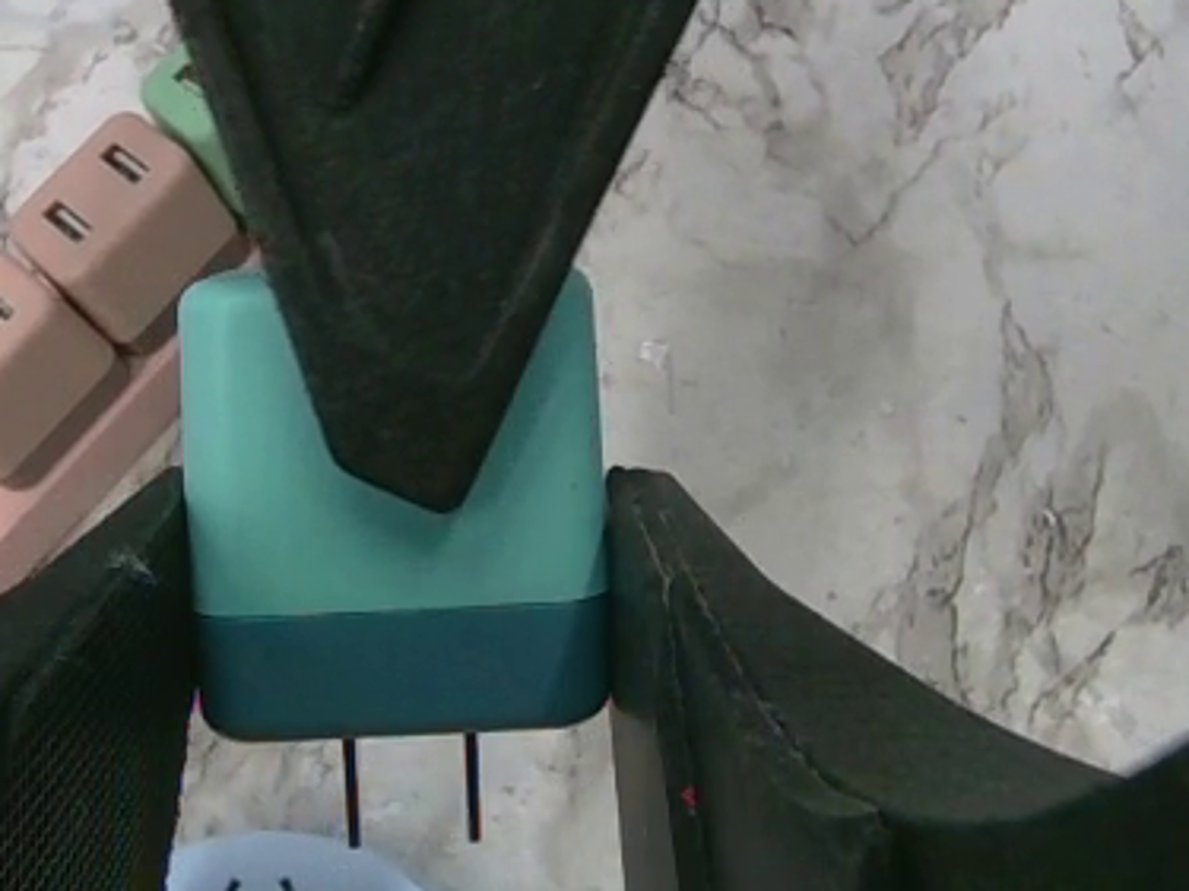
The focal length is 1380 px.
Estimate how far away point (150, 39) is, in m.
0.405
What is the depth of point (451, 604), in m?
0.129
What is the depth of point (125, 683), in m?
0.106
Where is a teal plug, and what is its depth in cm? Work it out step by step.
Location: (401, 623)
Opposite edges: (189, 508), (604, 492)
Size in the image = √((604 - 189)² + (508 - 492)²) = 415 px
Real size ≈ 3.9 cm
Distance = focal length × real size / size in the image = 1380 × 3.9 / 415 = 13.0 cm
